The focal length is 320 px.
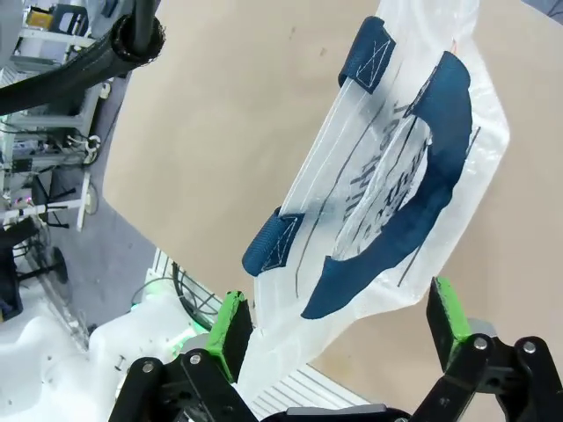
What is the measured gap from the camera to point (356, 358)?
0.43 meters

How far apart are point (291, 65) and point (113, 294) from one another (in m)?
2.02

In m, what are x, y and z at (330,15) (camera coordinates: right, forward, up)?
(0.064, 0.363, 0.269)

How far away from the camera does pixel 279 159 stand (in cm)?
42.9

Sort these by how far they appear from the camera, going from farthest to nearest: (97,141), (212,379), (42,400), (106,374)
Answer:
1. (97,141)
2. (106,374)
3. (42,400)
4. (212,379)

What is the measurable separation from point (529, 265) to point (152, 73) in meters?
0.66

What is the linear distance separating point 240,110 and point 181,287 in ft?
1.52

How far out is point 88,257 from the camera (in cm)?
198.8

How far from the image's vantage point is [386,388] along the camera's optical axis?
0.41 metres

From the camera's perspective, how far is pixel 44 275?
7.573ft

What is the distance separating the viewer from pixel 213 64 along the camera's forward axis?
1.469 ft

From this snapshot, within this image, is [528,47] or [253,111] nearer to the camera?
[528,47]

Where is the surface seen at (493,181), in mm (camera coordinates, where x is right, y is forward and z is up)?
(248, 316, 42)

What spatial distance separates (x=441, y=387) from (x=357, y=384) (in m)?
0.43

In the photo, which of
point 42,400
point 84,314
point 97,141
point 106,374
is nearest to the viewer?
point 42,400

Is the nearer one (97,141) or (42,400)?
(42,400)

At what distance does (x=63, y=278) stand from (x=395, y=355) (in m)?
2.72

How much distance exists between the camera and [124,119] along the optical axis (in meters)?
0.55

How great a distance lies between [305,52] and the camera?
1.269ft

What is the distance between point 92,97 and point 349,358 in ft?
6.33

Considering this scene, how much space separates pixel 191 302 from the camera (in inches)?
28.06

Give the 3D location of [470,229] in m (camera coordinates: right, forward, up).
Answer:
(0.225, 0.337, -0.014)
